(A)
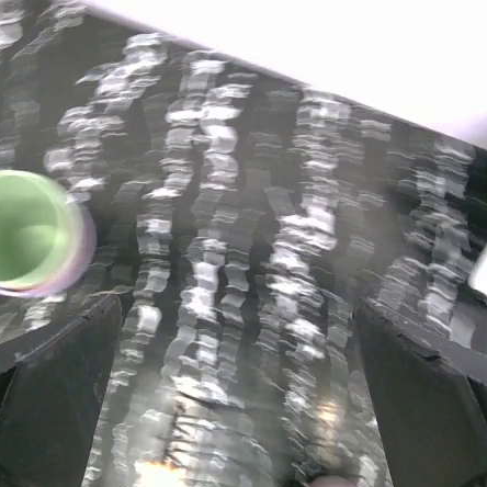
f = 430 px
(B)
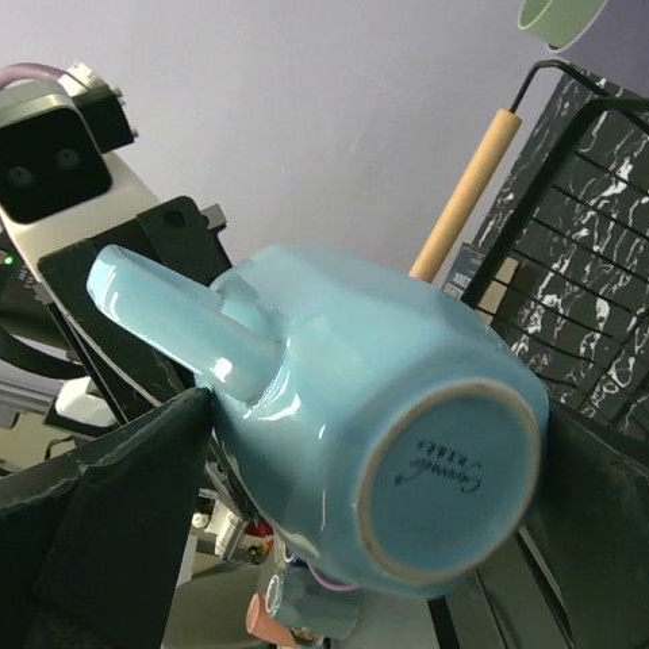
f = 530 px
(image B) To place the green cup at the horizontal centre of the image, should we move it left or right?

left

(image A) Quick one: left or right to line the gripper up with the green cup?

left

